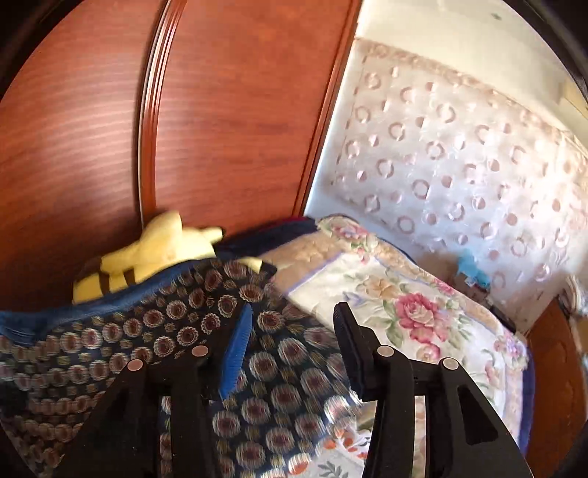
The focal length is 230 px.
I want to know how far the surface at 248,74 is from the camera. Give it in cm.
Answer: 43.8 cm
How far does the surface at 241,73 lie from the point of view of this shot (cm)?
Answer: 42.3 cm
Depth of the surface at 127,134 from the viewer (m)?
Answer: 0.310 m
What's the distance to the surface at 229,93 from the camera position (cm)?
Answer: 43.6 cm
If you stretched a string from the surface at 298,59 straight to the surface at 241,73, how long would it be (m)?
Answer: 0.216 m
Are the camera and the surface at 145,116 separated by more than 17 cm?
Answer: yes
